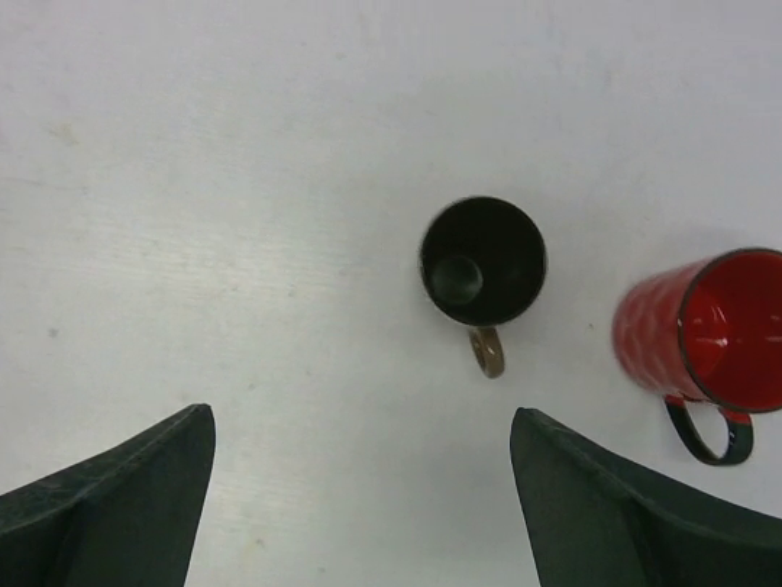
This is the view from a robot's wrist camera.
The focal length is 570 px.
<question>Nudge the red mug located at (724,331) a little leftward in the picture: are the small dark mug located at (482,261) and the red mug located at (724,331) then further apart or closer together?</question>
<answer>closer together</answer>
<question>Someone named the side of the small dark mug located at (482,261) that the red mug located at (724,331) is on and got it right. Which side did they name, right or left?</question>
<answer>right</answer>
